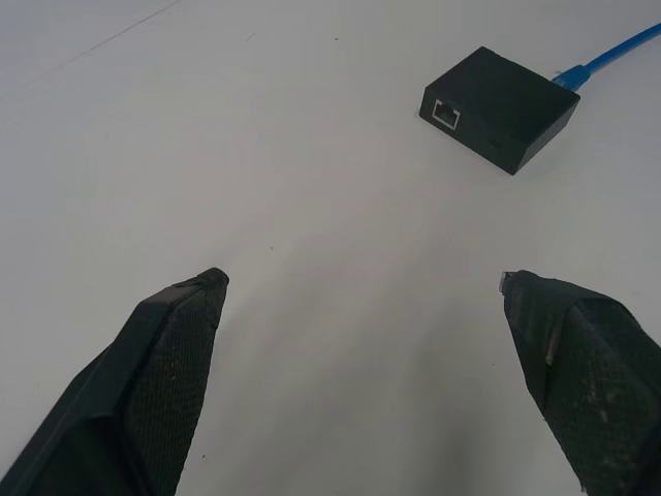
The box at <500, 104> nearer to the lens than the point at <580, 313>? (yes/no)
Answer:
no
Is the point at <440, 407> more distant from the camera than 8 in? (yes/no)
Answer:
no
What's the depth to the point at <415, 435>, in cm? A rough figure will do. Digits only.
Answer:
13
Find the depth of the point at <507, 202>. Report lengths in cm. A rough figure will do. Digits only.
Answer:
17
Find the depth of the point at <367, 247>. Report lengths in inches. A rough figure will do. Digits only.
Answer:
6
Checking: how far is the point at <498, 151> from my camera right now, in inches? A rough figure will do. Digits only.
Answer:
7
